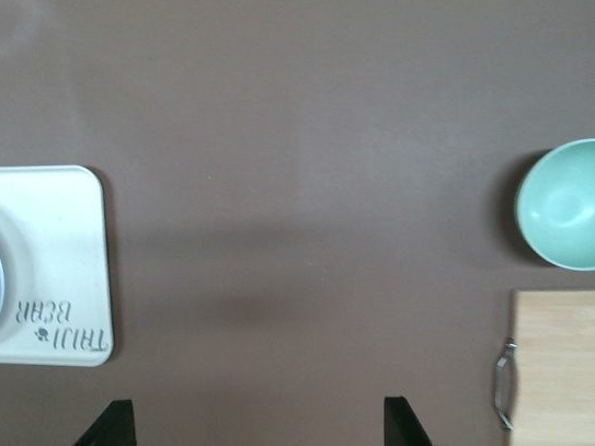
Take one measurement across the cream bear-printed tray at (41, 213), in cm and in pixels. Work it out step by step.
Physical size ≈ 26.7 cm
Edge pixels: (24, 168), (24, 363)
Apparent size = 363 − 168 = 195 px
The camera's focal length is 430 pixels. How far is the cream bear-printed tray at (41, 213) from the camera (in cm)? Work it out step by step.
Distance from the camera = focal length × physical size / apparent size = 430 × 26.7 / 195 = 58.9 cm
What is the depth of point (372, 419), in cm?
53.7
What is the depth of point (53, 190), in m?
0.547
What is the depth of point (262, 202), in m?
0.520
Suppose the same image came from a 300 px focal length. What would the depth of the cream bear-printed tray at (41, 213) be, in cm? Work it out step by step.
Distance from the camera = focal length × physical size / apparent size = 300 × 26.7 / 195 = 41.1 cm
